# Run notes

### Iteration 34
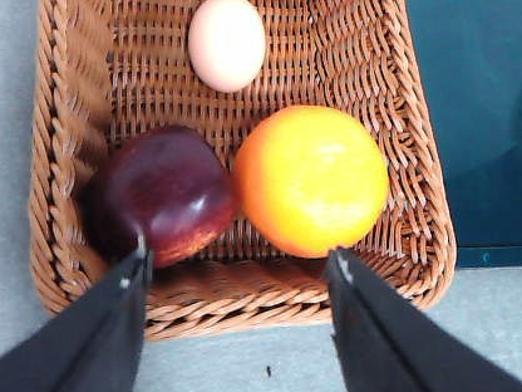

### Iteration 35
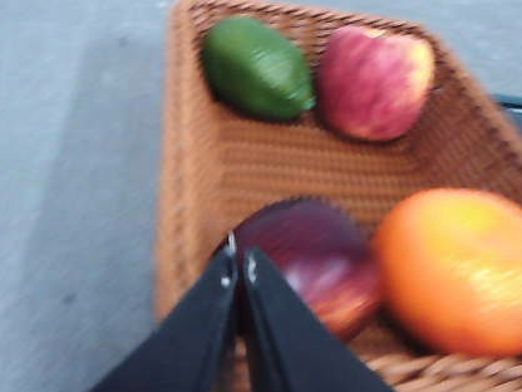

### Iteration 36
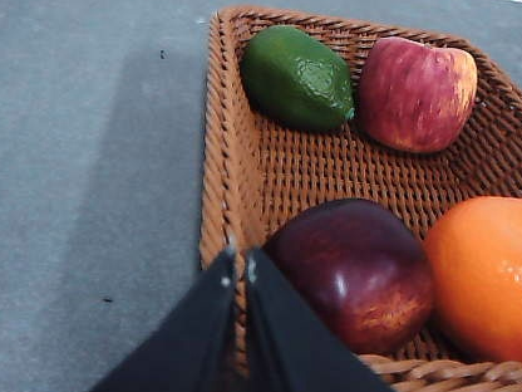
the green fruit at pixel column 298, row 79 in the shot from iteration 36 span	8.2 cm
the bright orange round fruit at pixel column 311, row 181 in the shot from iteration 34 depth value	26.4 cm
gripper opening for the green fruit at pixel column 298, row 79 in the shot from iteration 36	5.7 cm
